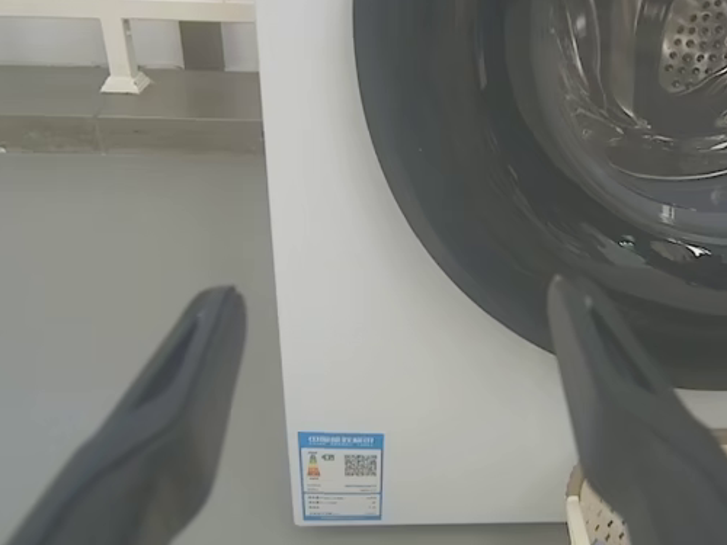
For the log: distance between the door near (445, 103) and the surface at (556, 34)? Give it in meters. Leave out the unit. 0.090
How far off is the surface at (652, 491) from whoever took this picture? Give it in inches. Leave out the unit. 2.9
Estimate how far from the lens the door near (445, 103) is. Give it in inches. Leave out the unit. 15.1
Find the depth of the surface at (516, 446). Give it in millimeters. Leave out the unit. 567
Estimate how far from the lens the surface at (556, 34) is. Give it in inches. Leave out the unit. 16.2
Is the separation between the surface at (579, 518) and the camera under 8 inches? nope
